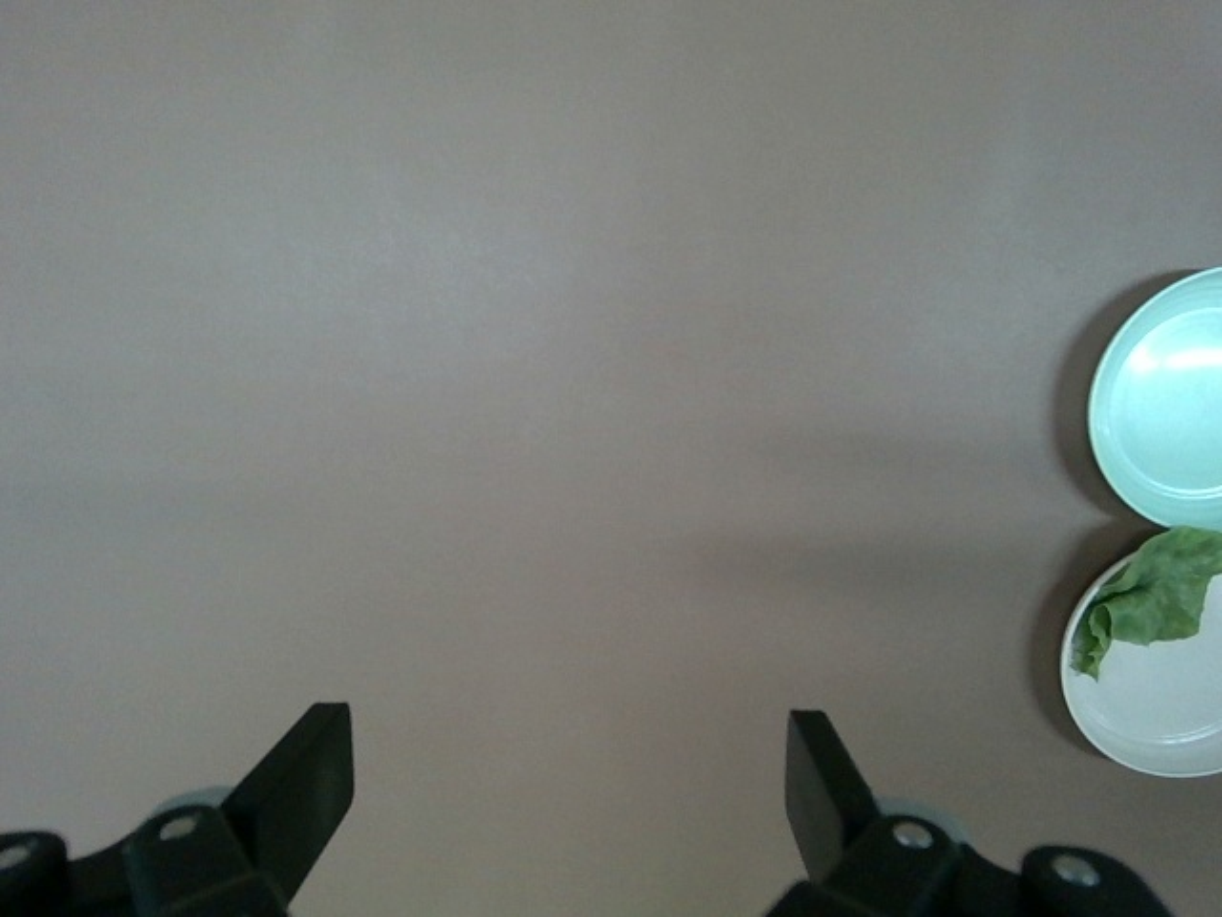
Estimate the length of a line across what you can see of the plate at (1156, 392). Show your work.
Physical span: about 16.6 cm
Edges: (1155, 297), (1155, 520)
Span in pixels = 520 - 297 = 223 px
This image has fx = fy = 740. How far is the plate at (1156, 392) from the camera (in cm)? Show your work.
Depth = focal length * physical span / span in pixels = 740 * 16.6 / 223 = 55.1 cm
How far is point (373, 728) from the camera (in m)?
0.63
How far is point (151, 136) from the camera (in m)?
0.56
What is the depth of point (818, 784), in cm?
12.4
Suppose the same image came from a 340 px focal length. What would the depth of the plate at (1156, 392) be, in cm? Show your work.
Depth = focal length * physical span / span in pixels = 340 * 16.6 / 223 = 25.3 cm
